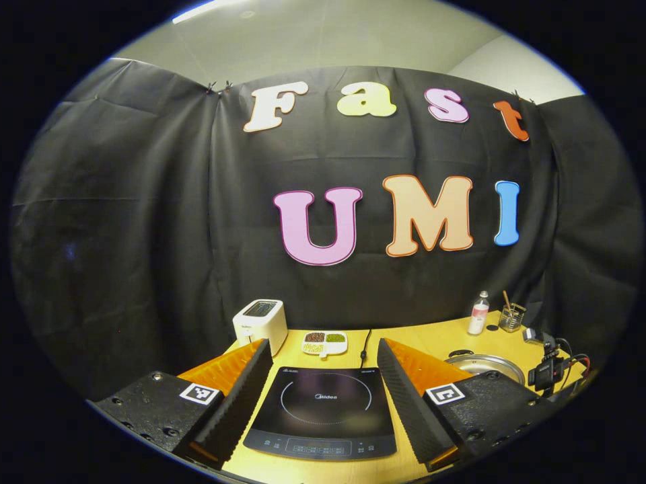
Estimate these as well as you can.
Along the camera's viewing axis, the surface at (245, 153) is 784 mm out.
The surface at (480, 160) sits 619 mm from the camera.
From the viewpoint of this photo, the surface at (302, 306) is 828 mm away.
